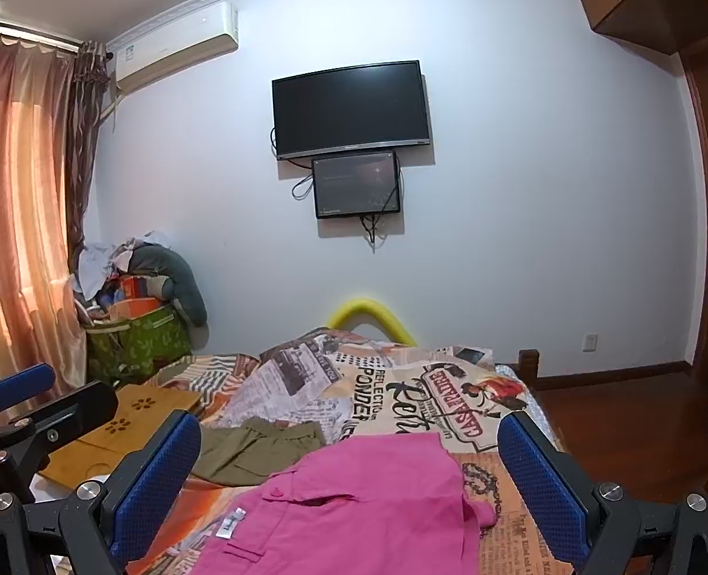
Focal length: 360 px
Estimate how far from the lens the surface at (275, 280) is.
Around 5.9 ft.
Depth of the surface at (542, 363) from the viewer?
Somewhere near 5.6 ft.
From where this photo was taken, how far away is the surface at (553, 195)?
Maybe 5.0 ft.
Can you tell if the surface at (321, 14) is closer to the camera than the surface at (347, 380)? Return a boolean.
False
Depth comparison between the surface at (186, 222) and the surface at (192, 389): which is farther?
Probably the surface at (186, 222).
